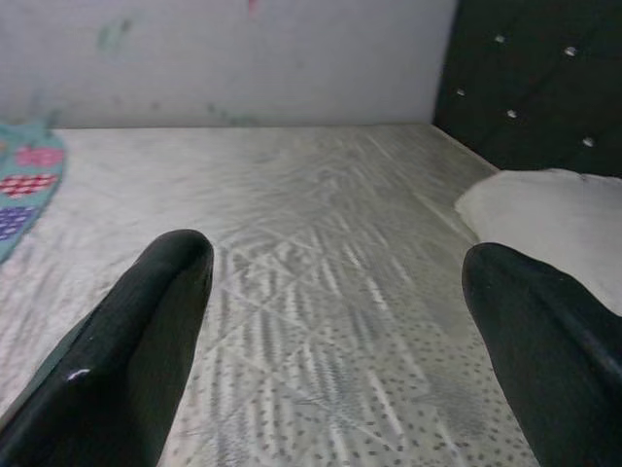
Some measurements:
Query: How much depth separates pixel [77, 262] from pixel [205, 223]? Answer in mm.
Result: 129 millimeters
Query: What depth does the camera see pixel [452, 208] at? Answer in mm.
Result: 964 millimeters
Query: I'd like the distance from the camera to pixel [202, 136]. Answer in mm.
Result: 1241 millimeters
Query: Could you estimate how far pixel [285, 287] is from the camera? Answer in mm.
Result: 673 millimeters
Query: Distance of pixel [127, 236] from the lens? Answer in mm.
Result: 768 millimeters
Query: how far away is pixel [464, 344] from the camera in this shot
Answer in mm.
Result: 595 millimeters
